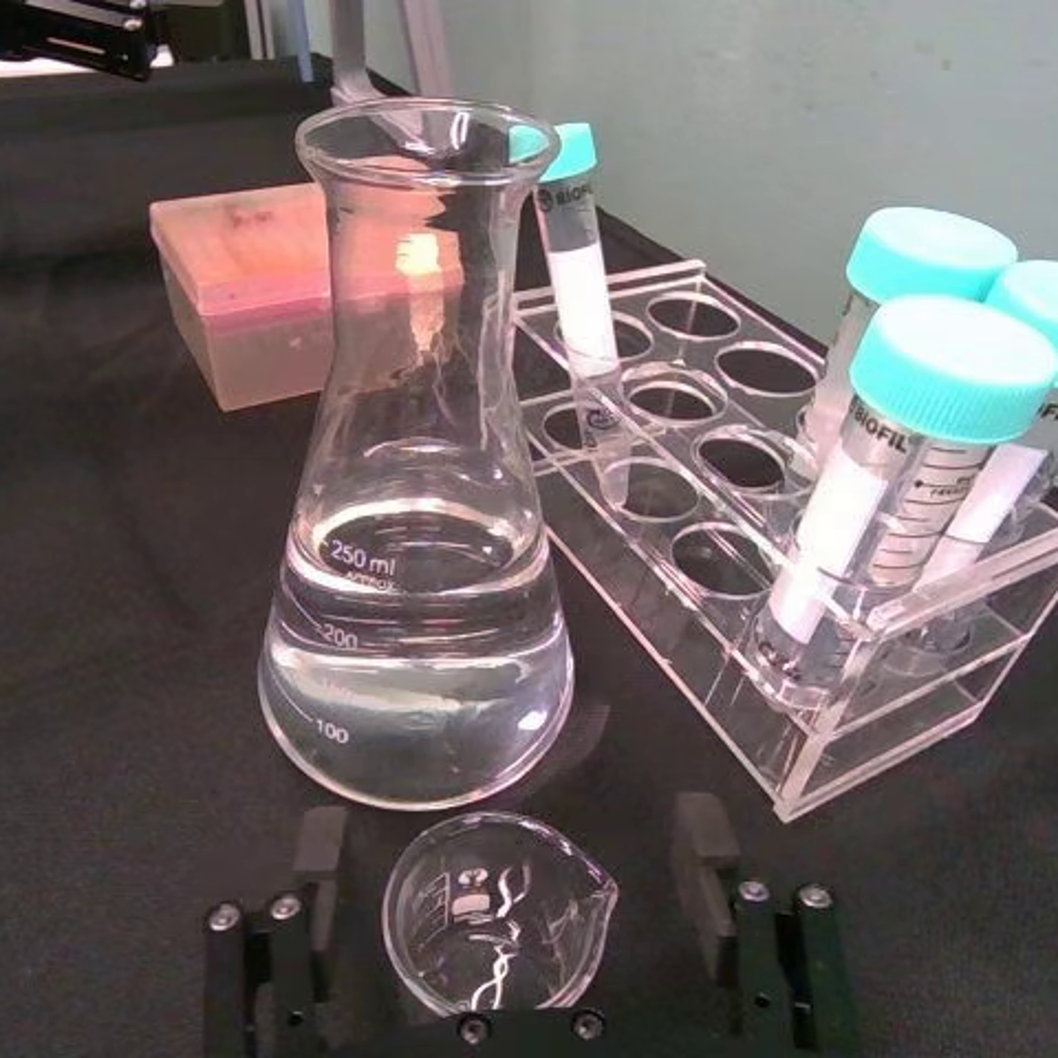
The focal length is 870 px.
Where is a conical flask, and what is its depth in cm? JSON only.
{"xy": [417, 554], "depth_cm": 18.4}
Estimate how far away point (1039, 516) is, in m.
0.213
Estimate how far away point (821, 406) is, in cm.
23.0
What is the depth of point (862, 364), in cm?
16.8
